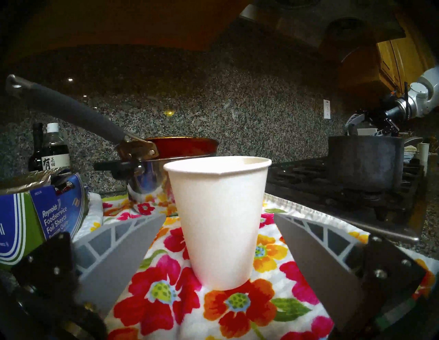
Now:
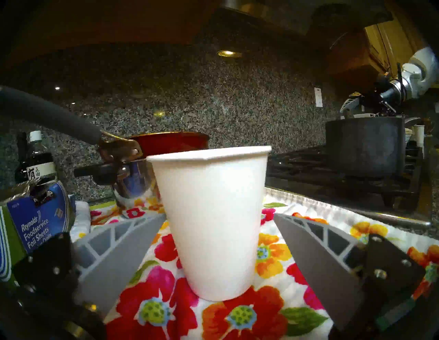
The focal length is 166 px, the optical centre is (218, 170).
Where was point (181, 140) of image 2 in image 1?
[192, 144]
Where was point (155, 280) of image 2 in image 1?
[164, 266]
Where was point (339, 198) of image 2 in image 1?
[335, 209]
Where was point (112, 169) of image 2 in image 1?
[129, 166]
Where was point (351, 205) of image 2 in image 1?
[345, 216]
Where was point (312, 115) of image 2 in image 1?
[319, 126]
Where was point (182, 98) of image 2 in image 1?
[194, 102]
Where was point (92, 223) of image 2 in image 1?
[104, 214]
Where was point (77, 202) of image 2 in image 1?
[90, 193]
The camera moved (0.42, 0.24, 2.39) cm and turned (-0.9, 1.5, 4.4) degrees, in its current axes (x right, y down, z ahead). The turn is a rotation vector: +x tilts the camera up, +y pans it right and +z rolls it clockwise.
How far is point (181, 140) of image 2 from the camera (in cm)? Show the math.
Match in image 1: (192, 144)
Lens distortion: small
With the camera's turn undone = (192, 144) rotated by (0.9, -1.5, -4.4) degrees = (185, 143)
Parallax in x = 185 - 181 = 4 px, too small to triangulate
Estimated depth ≈ 24.4 cm
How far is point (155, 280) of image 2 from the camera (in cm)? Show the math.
Match in image 1: (164, 266)
Lens distortion: too large to triangulate
Estimated depth ≈ 13.3 cm
